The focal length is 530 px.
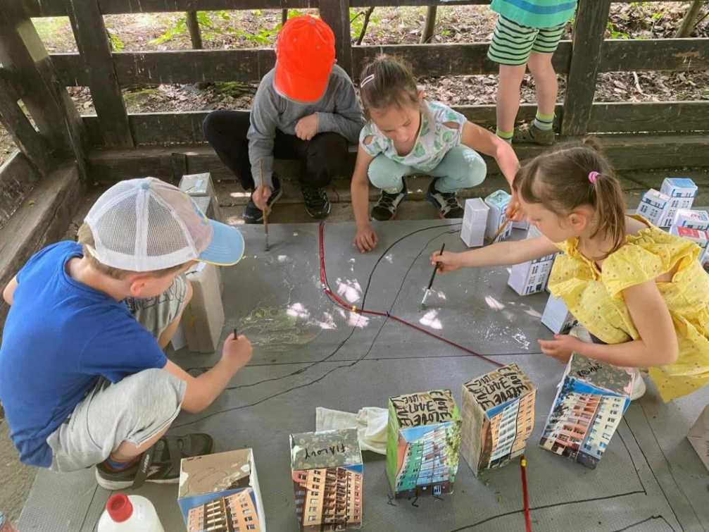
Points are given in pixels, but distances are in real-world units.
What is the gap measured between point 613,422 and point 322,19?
2.31m

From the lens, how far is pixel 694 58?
9.75 feet

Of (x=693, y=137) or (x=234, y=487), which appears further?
(x=693, y=137)

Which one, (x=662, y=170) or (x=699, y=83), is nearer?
(x=662, y=170)

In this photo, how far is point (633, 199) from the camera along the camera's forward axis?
306cm

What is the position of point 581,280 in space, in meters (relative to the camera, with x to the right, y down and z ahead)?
(0.72, 0.05, 1.69)

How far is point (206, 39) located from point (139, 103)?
2.81 ft

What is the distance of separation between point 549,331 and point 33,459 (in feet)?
5.71

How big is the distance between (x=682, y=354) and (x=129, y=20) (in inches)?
187

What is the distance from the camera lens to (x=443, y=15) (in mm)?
4383

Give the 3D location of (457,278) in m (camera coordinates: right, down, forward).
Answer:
(0.44, 0.05, 2.30)

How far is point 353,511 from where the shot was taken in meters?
1.41

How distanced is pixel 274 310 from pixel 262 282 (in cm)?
18

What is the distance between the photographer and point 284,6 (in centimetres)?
269

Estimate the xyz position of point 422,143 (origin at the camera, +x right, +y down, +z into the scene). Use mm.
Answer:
(310, -561, 2434)

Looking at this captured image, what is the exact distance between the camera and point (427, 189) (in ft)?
9.73

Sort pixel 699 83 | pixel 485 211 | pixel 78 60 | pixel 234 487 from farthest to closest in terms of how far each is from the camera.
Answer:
pixel 699 83, pixel 78 60, pixel 485 211, pixel 234 487

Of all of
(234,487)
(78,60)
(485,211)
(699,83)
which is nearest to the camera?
(234,487)

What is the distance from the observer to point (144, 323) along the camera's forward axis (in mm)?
1615

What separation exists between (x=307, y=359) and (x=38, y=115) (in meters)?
2.11

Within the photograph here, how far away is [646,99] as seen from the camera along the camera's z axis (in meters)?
3.81

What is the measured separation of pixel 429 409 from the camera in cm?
135

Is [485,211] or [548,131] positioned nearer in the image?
[485,211]
